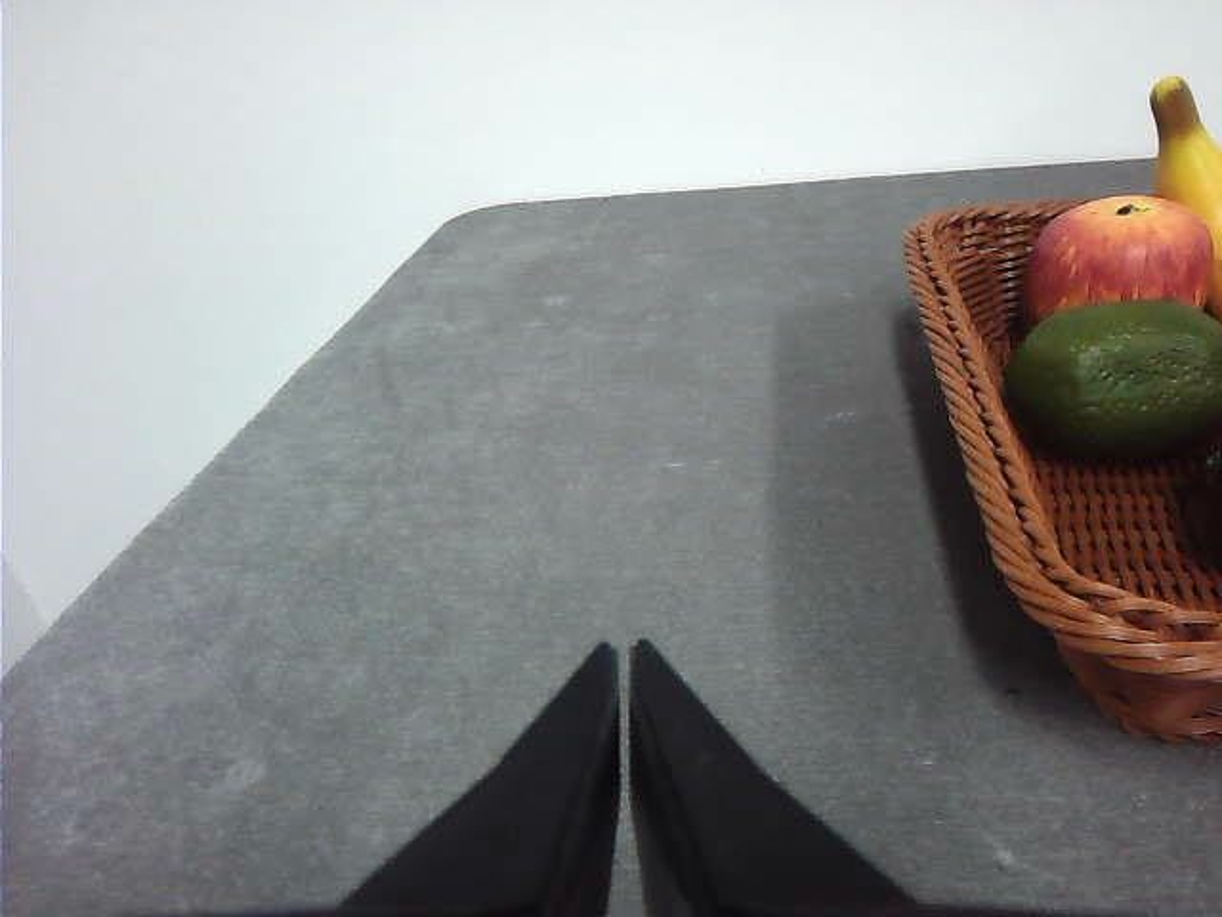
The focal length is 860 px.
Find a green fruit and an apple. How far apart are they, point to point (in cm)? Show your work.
Green fruit: at (1114, 381), depth ≈ 29.5 cm
Apple: at (1131, 247), depth ≈ 33.4 cm
Gap in the image plane ≈ 6.2 cm
Depth gap = 33.4 − 29.5 = 3.9 cm
Distance = √(gap in the image plane² + depth gap²) = √(6.2² + 3.9²) = 7.3 cm
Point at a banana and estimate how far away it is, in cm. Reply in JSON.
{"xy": [1190, 157], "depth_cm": 36.3}
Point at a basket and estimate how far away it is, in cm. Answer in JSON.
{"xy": [1096, 558], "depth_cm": 28.1}
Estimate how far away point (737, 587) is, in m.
0.305
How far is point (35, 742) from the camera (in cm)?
28.0
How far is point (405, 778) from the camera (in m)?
0.253
